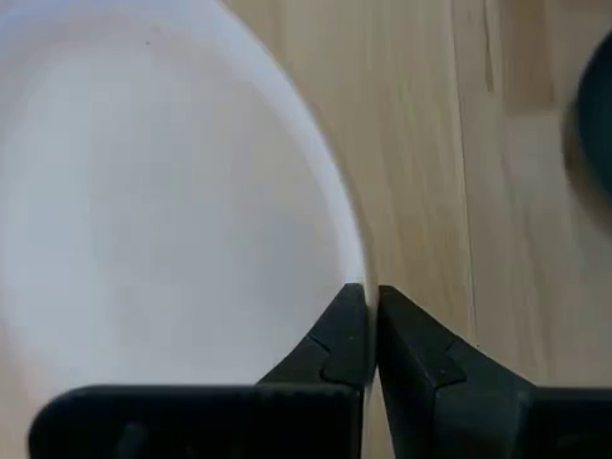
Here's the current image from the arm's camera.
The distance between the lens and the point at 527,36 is 32 cm.
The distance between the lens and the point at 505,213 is 30 cm.
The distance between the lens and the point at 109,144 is 16 cm.
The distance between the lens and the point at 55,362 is 18 cm.
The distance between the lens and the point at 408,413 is 7 cm.
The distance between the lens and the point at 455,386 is 6 cm.
